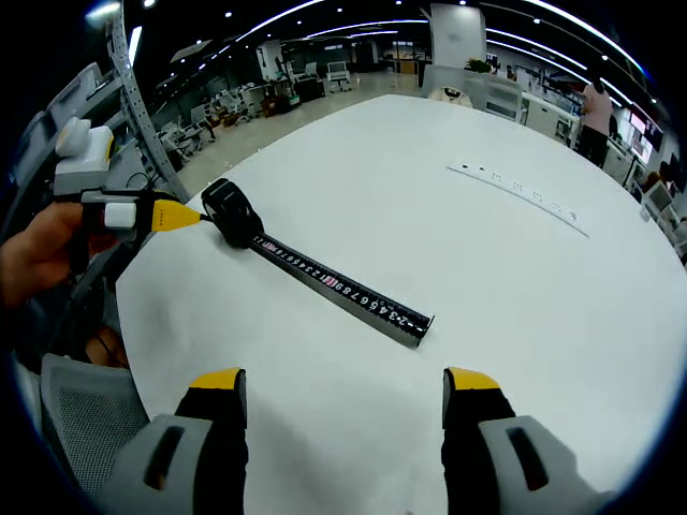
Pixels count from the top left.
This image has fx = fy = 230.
distance between the spot at pixel (221, 202) and the spot at pixel (426, 171) (centimeters) = 31.3
deeper of the spot at pixel (329, 277) and the spot at pixel (426, 171) = spot at pixel (426, 171)
Euclidean distance the spot at pixel (346, 267) to the spot at pixel (329, 277) (centimeters) = 2.7
spatial distance the spot at pixel (493, 278) to the spot at pixel (272, 99) (centimeters) = 494.3
the spot at pixel (272, 99) camera range (centimeters) = 347.6
